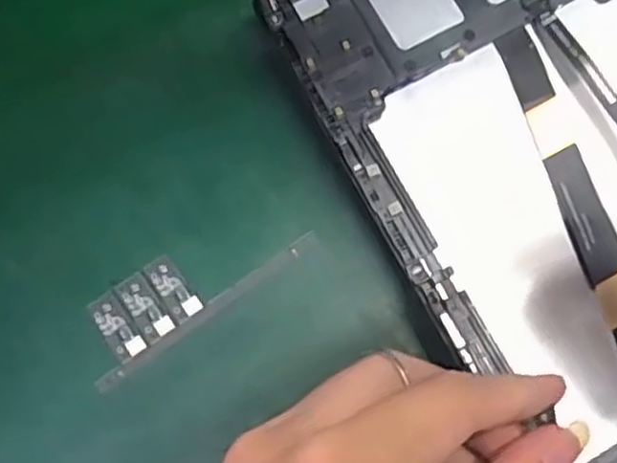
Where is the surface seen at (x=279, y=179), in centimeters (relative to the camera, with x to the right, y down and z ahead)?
(-1.1, -2.0, 28.9)

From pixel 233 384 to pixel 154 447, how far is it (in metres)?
0.035

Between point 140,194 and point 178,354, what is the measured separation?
6.6cm

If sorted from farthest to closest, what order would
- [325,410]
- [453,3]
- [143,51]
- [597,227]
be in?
1. [143,51]
2. [453,3]
3. [597,227]
4. [325,410]

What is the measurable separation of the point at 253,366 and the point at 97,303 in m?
0.062

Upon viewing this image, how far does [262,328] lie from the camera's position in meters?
0.266

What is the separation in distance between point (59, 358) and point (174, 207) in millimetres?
70

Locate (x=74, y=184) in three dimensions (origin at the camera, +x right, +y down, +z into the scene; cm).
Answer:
(-9.2, -1.9, 29.6)

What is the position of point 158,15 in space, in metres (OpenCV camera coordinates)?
(-0.063, -0.091, 0.313)

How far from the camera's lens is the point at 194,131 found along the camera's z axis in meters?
0.298

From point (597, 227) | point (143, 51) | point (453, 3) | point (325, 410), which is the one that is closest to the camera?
point (325, 410)

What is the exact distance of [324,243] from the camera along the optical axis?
10.97 inches

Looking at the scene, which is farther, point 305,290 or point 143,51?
point 143,51

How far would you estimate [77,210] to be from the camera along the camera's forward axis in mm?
292

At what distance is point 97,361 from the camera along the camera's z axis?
27.0 centimetres

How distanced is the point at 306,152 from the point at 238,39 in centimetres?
5.7

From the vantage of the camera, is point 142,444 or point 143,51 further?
point 143,51

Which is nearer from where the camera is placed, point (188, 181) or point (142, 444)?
point (142, 444)

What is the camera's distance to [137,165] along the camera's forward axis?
0.971 feet

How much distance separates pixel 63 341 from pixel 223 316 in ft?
0.197

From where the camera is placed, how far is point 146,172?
0.295m

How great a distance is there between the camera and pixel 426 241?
0.246 m

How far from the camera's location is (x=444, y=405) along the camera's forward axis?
0.613 ft
